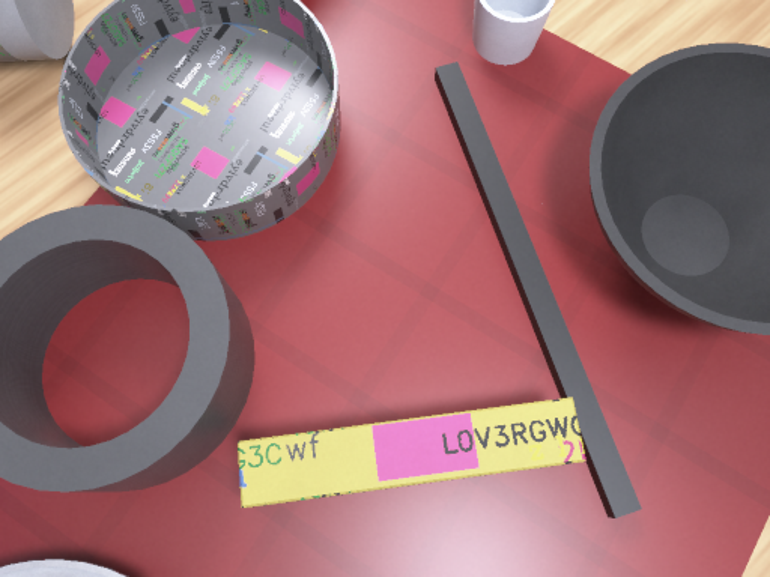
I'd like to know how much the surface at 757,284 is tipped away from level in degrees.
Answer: 53
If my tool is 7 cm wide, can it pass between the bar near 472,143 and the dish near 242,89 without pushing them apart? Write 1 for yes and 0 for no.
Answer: 0
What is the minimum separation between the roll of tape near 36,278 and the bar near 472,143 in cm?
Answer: 12
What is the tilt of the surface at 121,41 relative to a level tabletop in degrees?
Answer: 88
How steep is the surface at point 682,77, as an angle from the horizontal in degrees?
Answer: 67
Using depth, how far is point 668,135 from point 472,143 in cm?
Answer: 8
